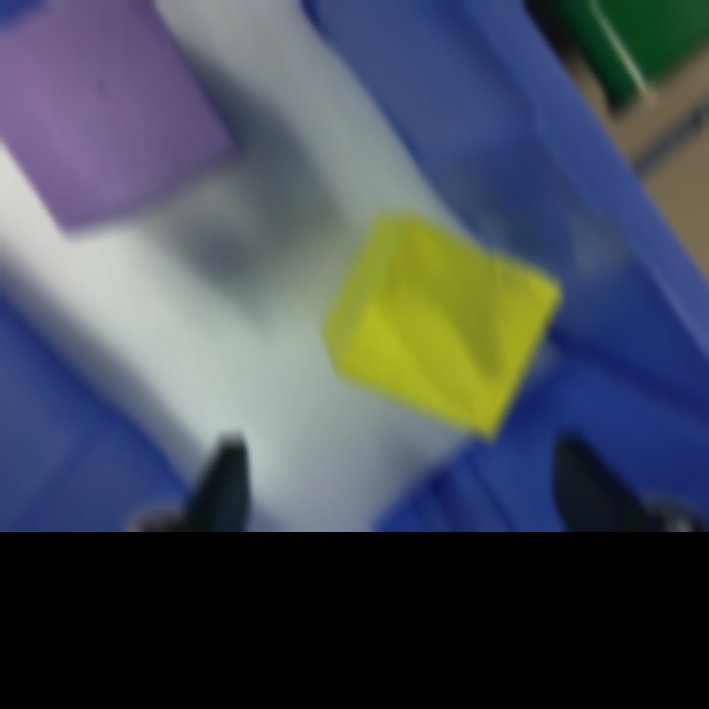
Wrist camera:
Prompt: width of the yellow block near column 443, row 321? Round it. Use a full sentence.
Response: Measured across, the yellow block near column 443, row 321 comes to 3 inches.

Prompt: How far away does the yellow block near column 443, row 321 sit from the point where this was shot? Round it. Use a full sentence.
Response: The estimated depth of the yellow block near column 443, row 321 from the camera is 7 inches.

